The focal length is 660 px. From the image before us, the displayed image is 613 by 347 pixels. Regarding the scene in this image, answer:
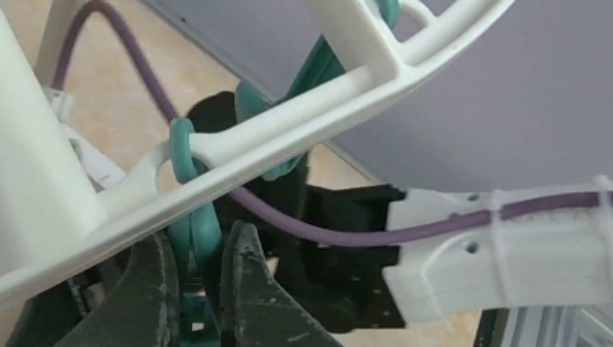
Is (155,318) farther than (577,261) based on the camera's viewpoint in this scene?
No

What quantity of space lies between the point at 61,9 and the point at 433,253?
31.1cm

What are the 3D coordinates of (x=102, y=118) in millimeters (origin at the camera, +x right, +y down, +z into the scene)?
(-206, -55, 637)

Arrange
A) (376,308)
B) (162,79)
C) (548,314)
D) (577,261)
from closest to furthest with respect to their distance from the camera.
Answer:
(577,261), (376,308), (162,79), (548,314)

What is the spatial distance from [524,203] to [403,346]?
1.197ft

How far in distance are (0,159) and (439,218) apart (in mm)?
271

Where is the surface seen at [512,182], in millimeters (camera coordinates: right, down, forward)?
(235, 10, 806)

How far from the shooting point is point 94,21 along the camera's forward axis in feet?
2.293

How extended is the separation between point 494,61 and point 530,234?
41.8 centimetres

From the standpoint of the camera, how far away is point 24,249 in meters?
0.126

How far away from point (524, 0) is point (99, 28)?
44.0 cm

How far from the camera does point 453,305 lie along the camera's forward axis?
1.188 feet

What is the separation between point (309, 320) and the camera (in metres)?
0.091

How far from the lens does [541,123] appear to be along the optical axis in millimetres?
744

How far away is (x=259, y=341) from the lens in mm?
77

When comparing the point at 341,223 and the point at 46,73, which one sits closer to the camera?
the point at 341,223

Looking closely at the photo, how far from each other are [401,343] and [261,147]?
58.0cm

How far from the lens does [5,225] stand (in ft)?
0.411

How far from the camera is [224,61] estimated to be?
0.774 m

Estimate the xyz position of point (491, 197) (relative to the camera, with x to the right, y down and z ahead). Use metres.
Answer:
(0.095, 0.012, 0.363)

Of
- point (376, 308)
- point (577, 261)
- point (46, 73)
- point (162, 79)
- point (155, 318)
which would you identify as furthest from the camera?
point (162, 79)

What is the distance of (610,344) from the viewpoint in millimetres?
846
